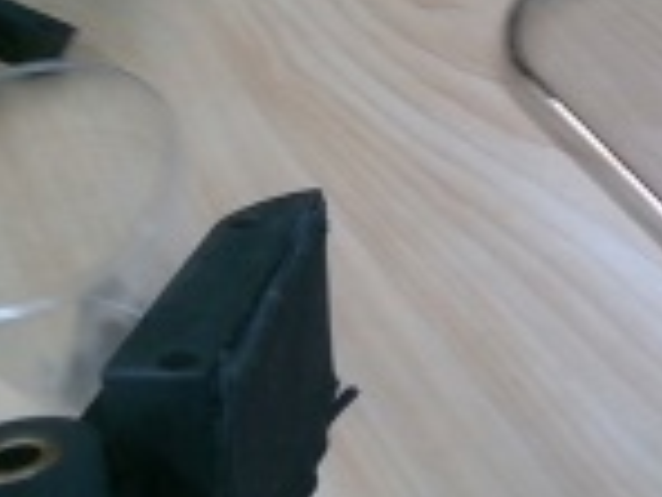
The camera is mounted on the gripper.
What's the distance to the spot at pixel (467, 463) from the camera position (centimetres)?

25.5 cm

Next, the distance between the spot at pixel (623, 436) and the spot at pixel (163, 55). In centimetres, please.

22.2 cm

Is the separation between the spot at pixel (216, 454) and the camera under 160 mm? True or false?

True

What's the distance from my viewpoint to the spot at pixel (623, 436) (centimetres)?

24.9 cm

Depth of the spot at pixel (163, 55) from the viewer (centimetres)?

37.4 cm

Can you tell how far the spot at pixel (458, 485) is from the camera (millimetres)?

252 mm

